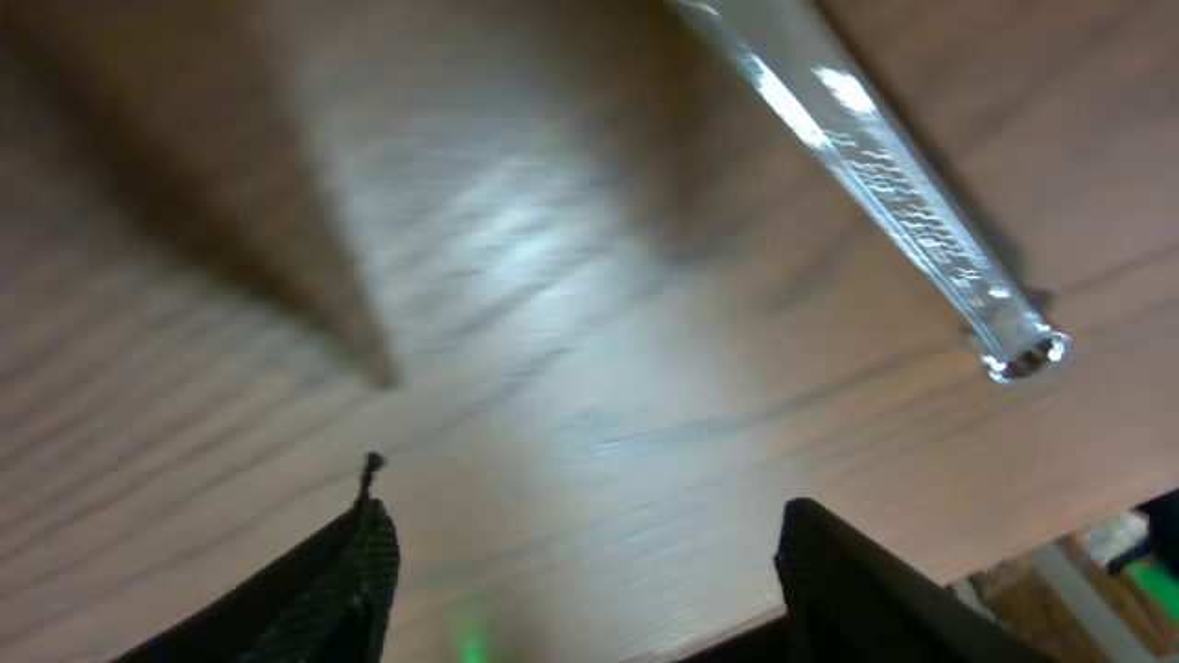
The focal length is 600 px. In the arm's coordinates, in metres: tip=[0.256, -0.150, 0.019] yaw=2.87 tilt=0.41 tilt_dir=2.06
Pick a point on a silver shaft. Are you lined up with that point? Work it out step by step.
Silver shaft: pixel (770, 35)
Spot straight below the gripper: (535, 395)
Error right in the image ≈ 0.033 m
Error up in the image ≈ 0.066 m
Image right, in the arm's axes = (cos(yaw), sin(yaw)) = (cos(2.87), sin(2.87)) = (-0.963, 0.268)
Image up, in the arm's axes = (-sin(yaw), cos(yaw)) = (-0.268, -0.963)
Move = error right * image right + error up * image up = 0.033 * (-0.963, 0.268) + 0.066 * (-0.268, -0.963) = (-0.049, -0.055) m
New position = tip + move = (0.256, -0.150) + (-0.049, -0.055) = (0.207, -0.205) m
Length of the move = sqrt((-0.049)^2 + (-0.055)^2) = 0.074 m
Lined up (within 0.02 m)? 0.074 >= 0.02, so no
